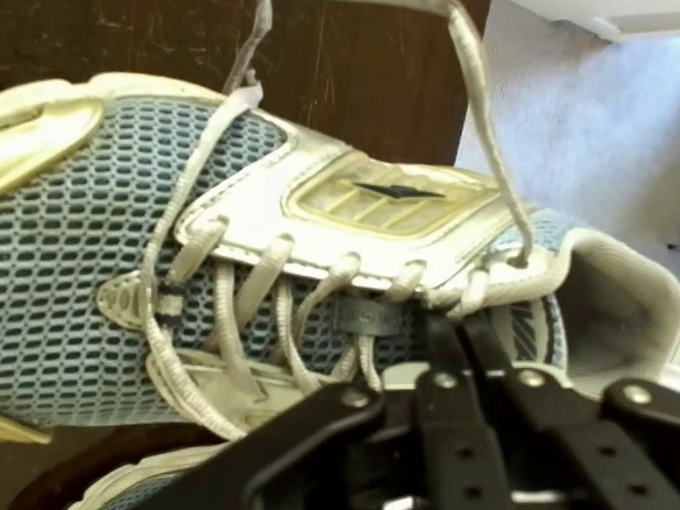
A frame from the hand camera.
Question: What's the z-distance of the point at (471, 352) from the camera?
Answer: 143 mm

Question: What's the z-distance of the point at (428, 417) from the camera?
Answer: 109 mm

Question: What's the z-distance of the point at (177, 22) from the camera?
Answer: 386 mm

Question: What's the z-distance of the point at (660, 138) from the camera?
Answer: 2081 mm

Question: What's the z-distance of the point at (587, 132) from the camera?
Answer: 1847 mm

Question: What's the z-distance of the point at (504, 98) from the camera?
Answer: 1628 mm

